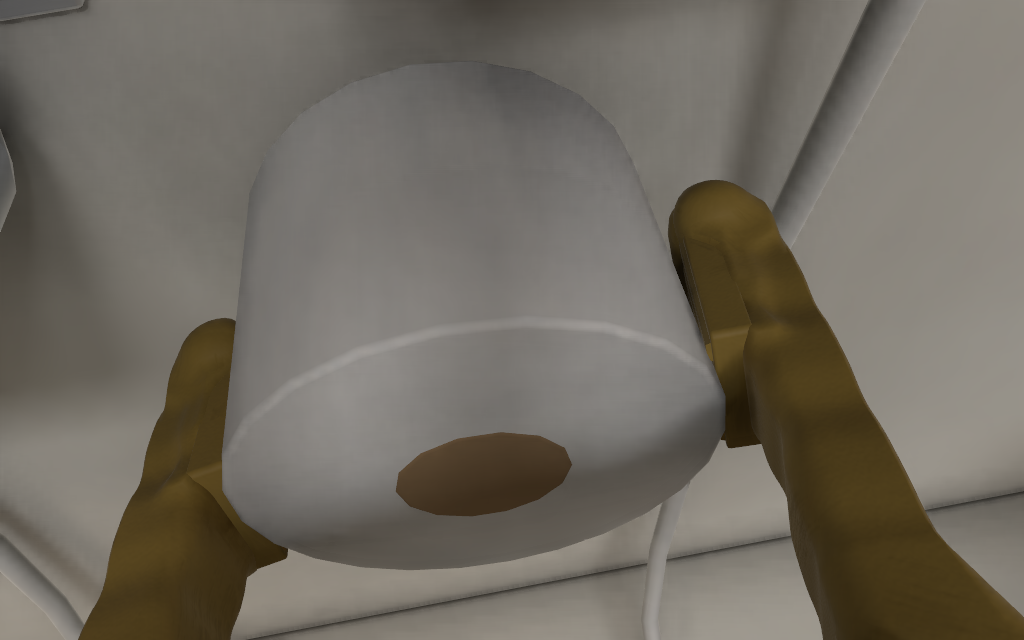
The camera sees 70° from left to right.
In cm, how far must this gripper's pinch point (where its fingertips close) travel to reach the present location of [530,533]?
3.9

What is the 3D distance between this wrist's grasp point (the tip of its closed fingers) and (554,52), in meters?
0.06

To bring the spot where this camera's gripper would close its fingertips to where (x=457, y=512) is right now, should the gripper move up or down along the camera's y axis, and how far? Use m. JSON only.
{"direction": "down", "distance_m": 0.029}

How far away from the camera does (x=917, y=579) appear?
0.06m

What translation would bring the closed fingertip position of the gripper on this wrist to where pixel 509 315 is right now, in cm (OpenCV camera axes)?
(0.7, -0.1, -5.9)

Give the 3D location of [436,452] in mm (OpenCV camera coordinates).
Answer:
(-10, 17, 94)

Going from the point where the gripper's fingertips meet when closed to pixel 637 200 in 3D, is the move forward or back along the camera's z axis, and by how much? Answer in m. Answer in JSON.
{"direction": "back", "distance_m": 0.029}

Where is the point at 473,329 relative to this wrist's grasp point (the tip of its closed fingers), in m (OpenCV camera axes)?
(0.003, 0.001, -0.060)

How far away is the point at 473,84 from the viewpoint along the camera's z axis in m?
0.10

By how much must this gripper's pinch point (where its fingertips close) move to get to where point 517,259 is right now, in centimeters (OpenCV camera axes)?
(0.7, -0.7, -5.4)

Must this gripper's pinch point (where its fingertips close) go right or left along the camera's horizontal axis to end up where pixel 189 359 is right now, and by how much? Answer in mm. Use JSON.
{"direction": "left", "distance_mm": 48}

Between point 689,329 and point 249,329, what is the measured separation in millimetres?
56

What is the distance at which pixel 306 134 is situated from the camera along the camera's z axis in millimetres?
105

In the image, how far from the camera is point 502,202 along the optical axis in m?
0.09

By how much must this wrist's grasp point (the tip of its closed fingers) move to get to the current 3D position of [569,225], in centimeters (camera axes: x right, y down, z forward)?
(1.4, -1.2, -4.7)

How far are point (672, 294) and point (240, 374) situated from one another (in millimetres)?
56

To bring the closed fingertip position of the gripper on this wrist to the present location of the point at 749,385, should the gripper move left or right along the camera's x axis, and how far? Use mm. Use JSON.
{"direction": "right", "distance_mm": 39}

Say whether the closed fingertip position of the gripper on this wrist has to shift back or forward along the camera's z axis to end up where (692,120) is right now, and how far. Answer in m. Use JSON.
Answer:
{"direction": "forward", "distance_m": 0.027}

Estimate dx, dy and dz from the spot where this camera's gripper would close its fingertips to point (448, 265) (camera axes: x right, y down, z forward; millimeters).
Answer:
(0, -6, -55)

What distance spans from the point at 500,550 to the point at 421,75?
3.08 inches
